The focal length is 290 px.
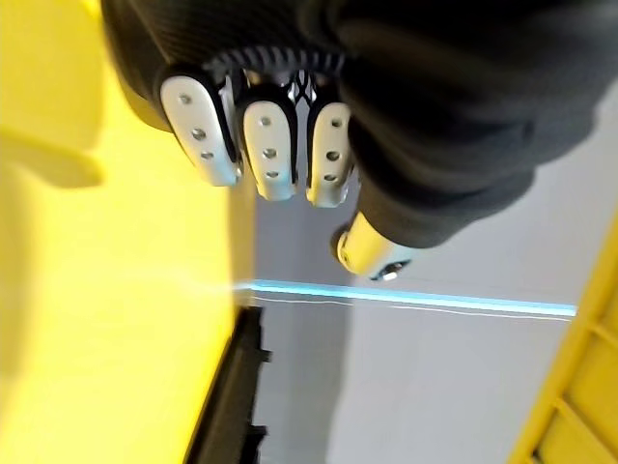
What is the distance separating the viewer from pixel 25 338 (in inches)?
3.27

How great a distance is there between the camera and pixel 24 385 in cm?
9.7

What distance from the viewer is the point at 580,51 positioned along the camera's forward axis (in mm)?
53

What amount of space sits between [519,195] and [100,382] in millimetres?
168

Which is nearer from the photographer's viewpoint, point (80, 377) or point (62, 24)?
point (62, 24)

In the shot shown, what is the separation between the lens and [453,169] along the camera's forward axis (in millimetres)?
73

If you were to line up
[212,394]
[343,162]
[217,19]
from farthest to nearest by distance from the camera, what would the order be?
[212,394] → [343,162] → [217,19]

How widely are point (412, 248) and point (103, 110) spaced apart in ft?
0.36

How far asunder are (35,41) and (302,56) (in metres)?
0.07

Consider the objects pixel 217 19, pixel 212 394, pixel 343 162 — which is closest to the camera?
pixel 217 19

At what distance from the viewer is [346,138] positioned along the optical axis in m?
0.11

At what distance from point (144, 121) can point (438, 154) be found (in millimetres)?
101

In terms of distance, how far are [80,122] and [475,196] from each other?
131mm

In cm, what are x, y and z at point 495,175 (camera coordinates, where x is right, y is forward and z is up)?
(4.4, 7.2, 1.6)

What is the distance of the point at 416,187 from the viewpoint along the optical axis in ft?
0.27

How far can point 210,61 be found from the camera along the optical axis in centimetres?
8.6

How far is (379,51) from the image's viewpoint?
0.07 m

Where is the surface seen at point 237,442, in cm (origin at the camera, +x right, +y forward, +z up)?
(-5.2, 18.7, -12.9)

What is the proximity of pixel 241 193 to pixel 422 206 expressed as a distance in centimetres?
12.2

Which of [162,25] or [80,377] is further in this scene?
[80,377]

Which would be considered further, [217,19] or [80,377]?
[80,377]

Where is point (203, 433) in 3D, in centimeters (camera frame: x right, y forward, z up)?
(-6.1, 15.5, -10.2)

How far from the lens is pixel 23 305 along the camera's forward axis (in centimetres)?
8.4
